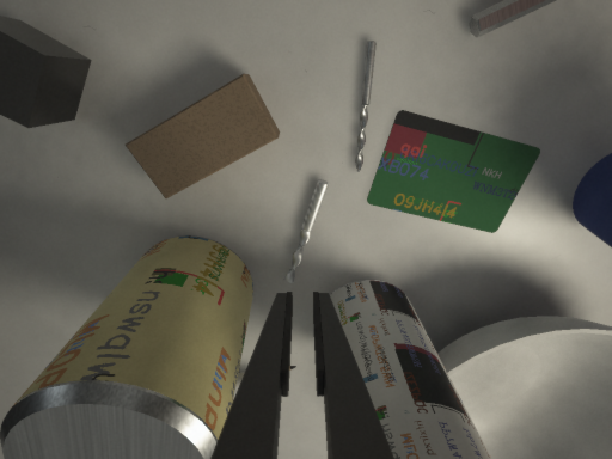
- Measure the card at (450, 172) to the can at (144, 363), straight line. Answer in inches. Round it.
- My estimate is 7 inches.
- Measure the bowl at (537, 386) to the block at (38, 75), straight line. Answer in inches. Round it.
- My estimate is 15 inches.
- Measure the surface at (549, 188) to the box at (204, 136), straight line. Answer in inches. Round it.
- My estimate is 8 inches.
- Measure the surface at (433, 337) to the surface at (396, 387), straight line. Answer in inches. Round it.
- My estimate is 5 inches.
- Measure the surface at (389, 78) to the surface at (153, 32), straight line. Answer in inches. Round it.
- My estimate is 5 inches.
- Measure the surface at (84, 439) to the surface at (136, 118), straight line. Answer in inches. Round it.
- My estimate is 6 inches.
